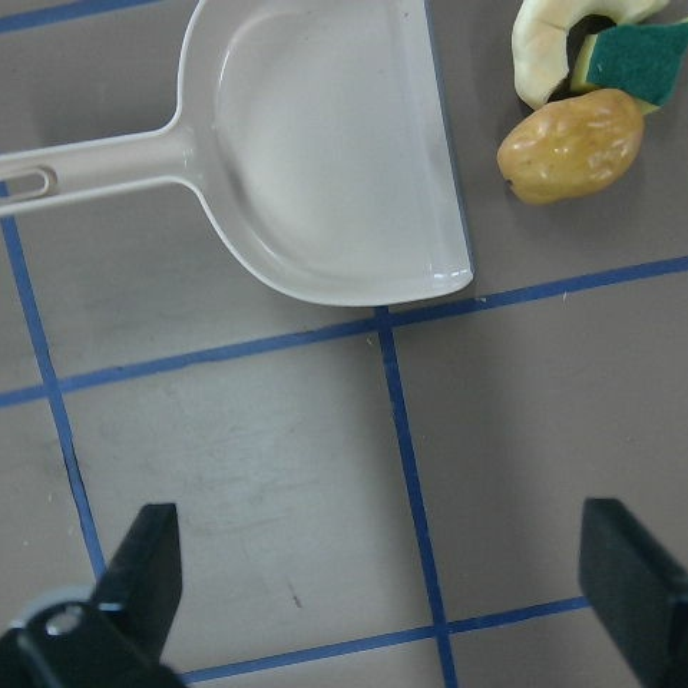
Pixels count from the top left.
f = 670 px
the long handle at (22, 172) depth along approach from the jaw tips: 22.9 cm
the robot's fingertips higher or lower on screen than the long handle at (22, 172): lower
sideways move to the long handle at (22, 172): 18.7 cm to the left
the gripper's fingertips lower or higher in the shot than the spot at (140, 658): higher
